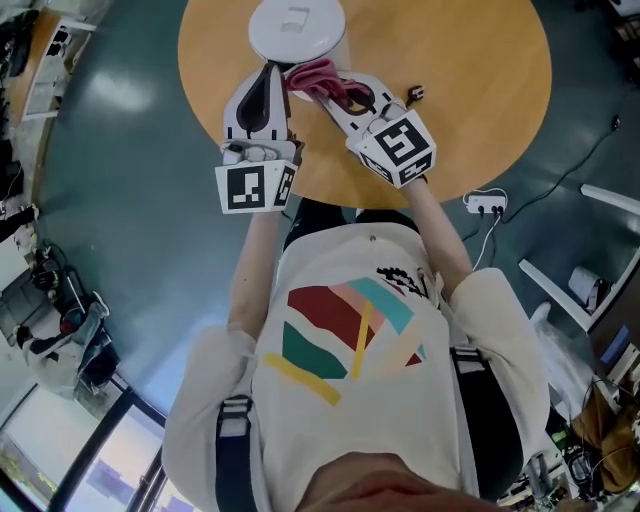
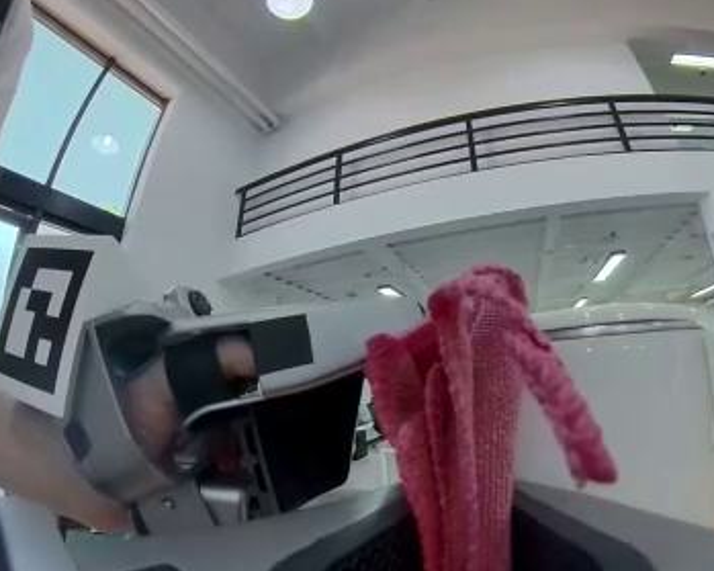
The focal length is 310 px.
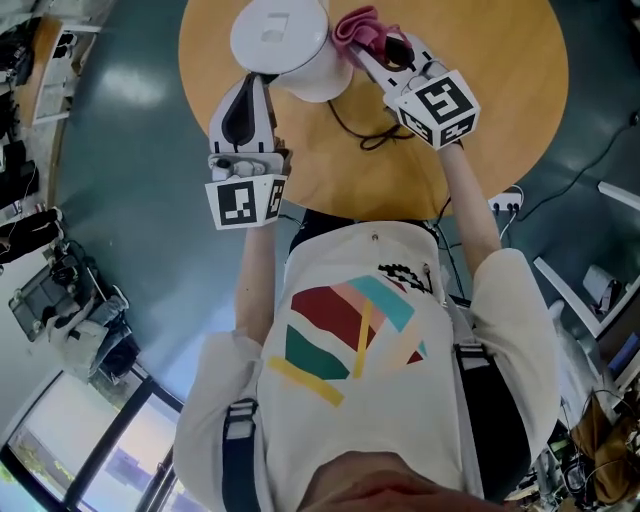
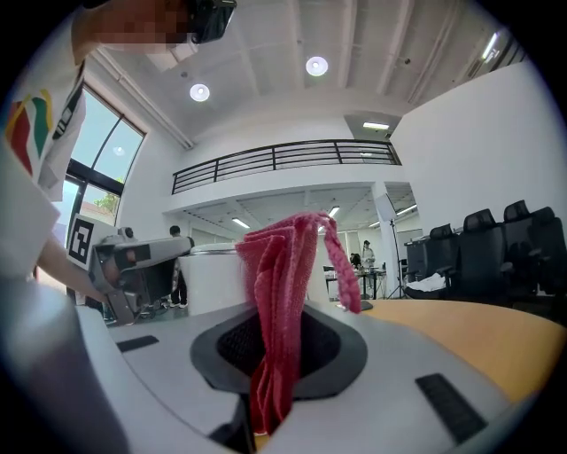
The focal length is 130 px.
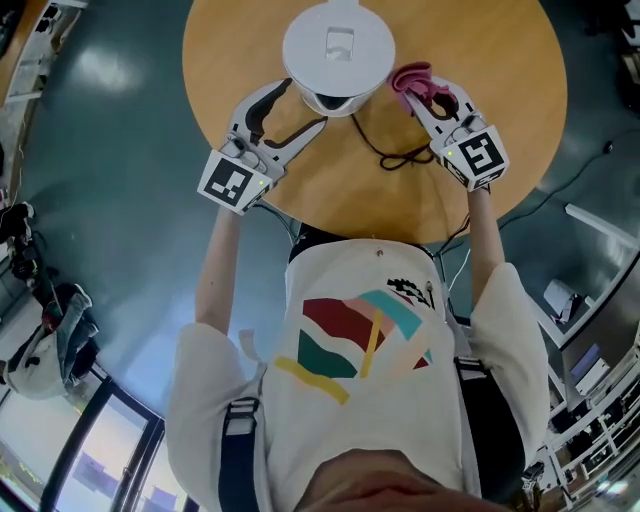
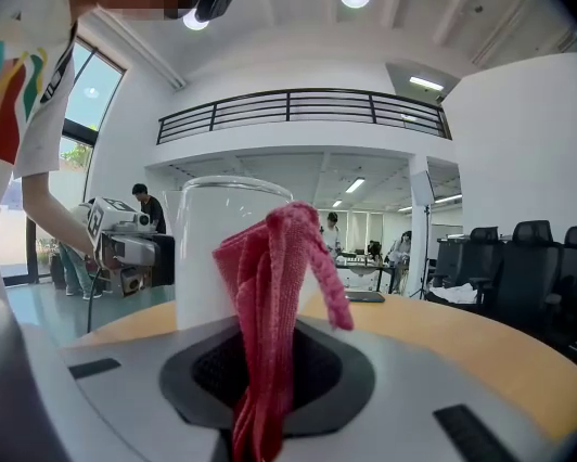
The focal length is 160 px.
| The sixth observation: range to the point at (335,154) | 3.1 meters |
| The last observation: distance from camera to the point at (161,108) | 2.9 meters |
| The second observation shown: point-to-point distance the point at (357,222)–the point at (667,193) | 2.9 meters |
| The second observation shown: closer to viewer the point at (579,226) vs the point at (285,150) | The point at (579,226) |
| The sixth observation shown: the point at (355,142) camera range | 2.4 meters |
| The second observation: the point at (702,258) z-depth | 3.0 meters |
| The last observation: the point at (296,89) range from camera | 2.6 meters |
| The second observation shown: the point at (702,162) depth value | 1.6 meters |
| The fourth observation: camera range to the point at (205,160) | 3.4 meters |
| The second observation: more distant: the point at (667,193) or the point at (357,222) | The point at (357,222) |
